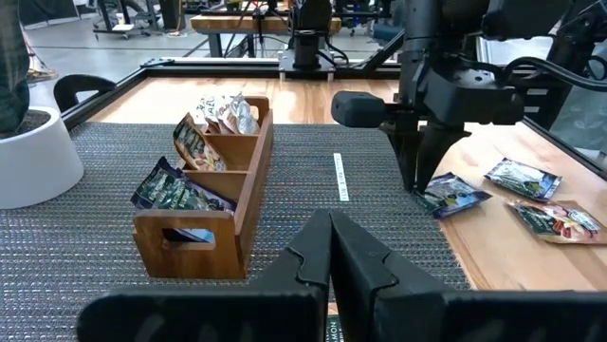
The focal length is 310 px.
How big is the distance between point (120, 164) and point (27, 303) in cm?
20.0

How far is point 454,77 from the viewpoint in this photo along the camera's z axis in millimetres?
263

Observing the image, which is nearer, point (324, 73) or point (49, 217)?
point (49, 217)

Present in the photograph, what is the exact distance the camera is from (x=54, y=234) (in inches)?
11.39

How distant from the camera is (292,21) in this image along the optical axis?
0.625 m

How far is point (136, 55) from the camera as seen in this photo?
291.8 cm

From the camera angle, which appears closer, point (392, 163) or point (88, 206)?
point (88, 206)

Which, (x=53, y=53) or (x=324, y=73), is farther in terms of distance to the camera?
(x=53, y=53)

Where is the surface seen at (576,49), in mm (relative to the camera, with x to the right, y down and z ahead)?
(555, -254, 625)

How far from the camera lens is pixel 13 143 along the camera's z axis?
0.291m

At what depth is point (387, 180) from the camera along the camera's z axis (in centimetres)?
37.4

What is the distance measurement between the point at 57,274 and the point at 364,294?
294 millimetres

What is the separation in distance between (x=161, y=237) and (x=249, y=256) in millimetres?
75

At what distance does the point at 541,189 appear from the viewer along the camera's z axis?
1.165 feet

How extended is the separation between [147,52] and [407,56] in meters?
3.334

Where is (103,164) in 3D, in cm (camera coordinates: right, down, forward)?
(-26.2, -1.2, 39.4)

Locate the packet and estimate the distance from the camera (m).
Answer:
(454, 193), 0.352 m

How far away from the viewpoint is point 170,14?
3444mm
